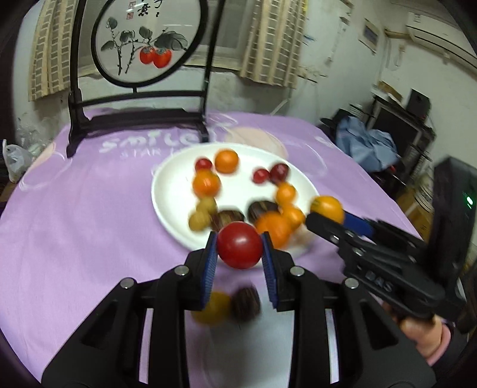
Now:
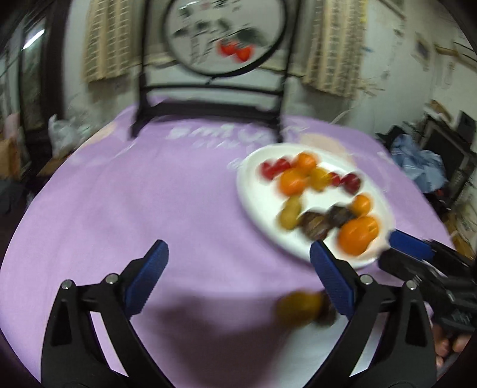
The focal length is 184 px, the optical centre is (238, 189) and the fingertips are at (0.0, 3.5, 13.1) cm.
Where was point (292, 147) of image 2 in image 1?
[212, 145]
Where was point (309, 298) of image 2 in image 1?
[221, 298]
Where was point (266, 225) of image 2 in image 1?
[178, 228]
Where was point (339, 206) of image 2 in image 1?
[260, 200]
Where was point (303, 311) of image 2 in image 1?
[218, 312]
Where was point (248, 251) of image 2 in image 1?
[163, 255]
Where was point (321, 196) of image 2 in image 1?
[243, 192]
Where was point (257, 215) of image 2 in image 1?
[168, 220]
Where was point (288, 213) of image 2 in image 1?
[199, 214]
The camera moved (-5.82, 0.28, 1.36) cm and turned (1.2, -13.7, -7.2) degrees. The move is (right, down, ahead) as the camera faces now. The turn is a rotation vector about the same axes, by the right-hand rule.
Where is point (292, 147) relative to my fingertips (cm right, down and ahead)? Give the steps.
In image 1: (212, 145)
Lens distortion: too large to triangulate
Depth by eye: about 33.6 cm
Right of the camera: about 10.3 cm
Down from the camera: about -8.1 cm
From the fingertips = (right, down, depth) - fingertips = (10.3, -8.1, 33.6) - (0.0, 3.5, 13.1) = (10.3, -11.6, 20.5) cm
If I closed now, would that point be between the fingertips? no
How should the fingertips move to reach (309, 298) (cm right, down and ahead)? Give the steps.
In image 1: (221, 298)
Lens distortion: too large to triangulate
Depth by eye: about 13.1 cm
Right of the camera: about 6.1 cm
Down from the camera: about 9.4 cm
From the fingertips = (right, down, depth) - fingertips = (6.1, 9.4, 13.1) - (0.0, 3.5, 13.1) = (6.1, 5.9, 0.0) cm
If I closed now, would that point be between the fingertips? no
